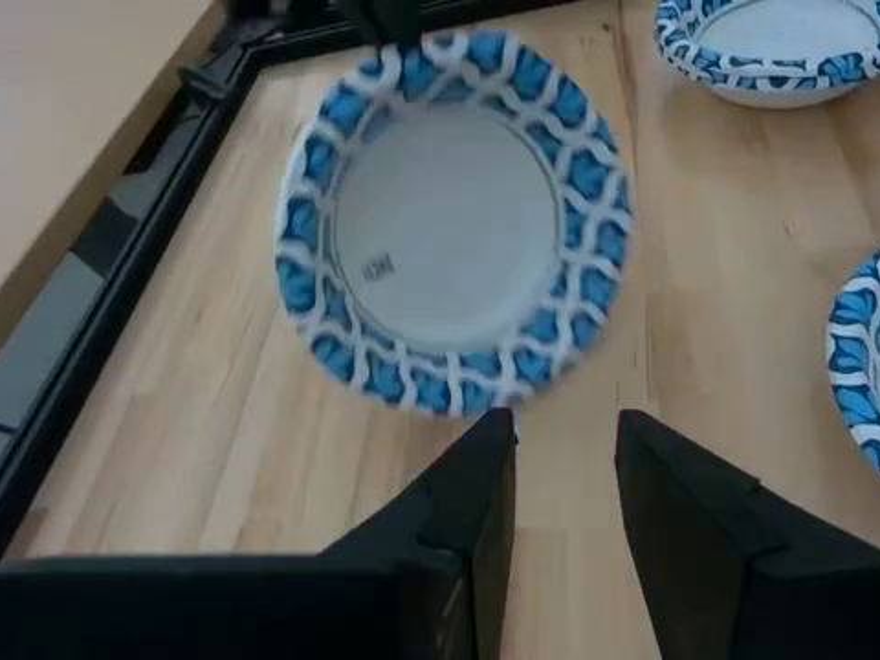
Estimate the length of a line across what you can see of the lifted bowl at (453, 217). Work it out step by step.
Physical span ≈ 15.6 cm
Opposite edges: (275, 223), (631, 223)
Apparent span = 631 - 275 = 356 px
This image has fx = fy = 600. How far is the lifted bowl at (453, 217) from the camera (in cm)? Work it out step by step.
Depth = focal length × physical span / apparent span = 600 × 15.6 / 356 = 26.3 cm
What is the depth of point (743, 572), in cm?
6.1
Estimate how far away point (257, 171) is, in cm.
53.8
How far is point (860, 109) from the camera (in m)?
0.411
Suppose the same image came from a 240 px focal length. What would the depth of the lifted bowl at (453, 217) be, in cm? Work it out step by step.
Depth = focal length × physical span / apparent span = 240 × 15.6 / 356 = 10.5 cm
